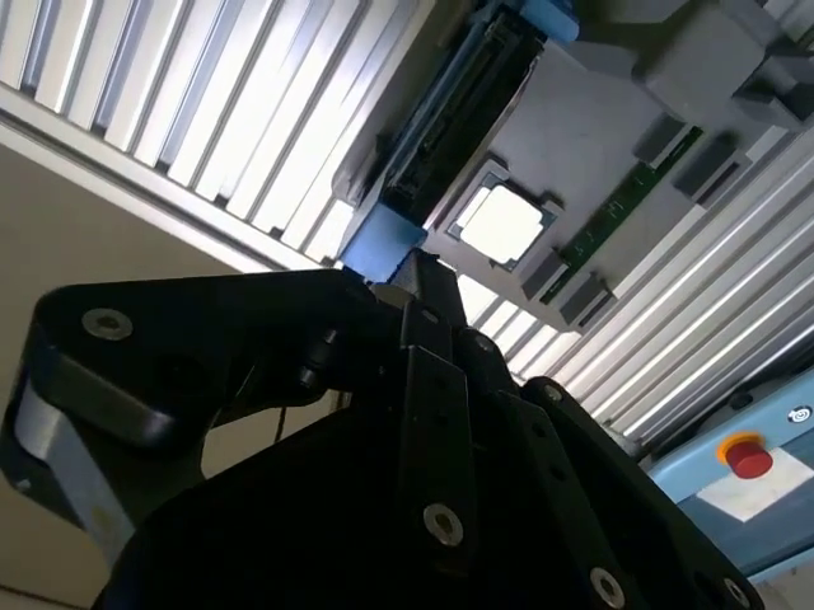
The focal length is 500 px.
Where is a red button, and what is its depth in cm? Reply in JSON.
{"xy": [751, 460], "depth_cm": 38.1}
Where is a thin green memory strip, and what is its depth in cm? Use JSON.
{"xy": [642, 178], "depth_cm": 30.0}
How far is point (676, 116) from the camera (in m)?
0.17
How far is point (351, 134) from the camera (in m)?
0.31
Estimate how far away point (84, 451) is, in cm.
6.3
